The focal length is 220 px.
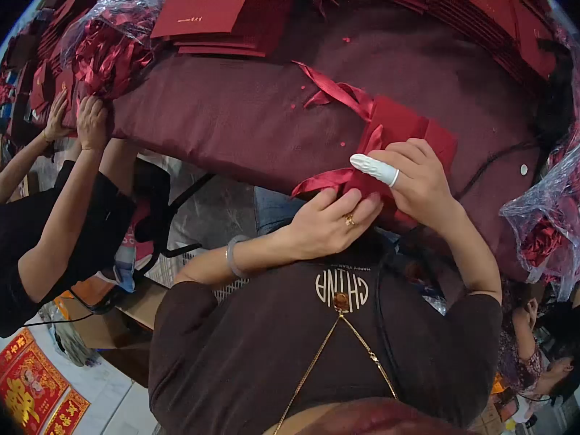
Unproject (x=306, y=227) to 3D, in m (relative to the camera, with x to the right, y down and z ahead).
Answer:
(0.019, 0.011, 0.260)

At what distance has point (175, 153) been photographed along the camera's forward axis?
302 millimetres

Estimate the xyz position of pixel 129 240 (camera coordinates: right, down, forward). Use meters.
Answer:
(-0.541, 0.076, 0.601)

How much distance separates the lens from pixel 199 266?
0.342 meters

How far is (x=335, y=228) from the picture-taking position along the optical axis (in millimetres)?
237

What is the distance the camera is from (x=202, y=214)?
118.4cm

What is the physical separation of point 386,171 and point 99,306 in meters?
0.918

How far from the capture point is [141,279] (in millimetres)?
715

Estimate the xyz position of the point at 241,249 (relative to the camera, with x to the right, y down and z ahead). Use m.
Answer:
(-0.068, 0.045, 0.303)

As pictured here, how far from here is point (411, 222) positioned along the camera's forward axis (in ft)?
0.986

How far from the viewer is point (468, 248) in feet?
0.770

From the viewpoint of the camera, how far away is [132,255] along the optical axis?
0.623 meters

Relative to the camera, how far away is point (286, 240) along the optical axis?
0.276 m
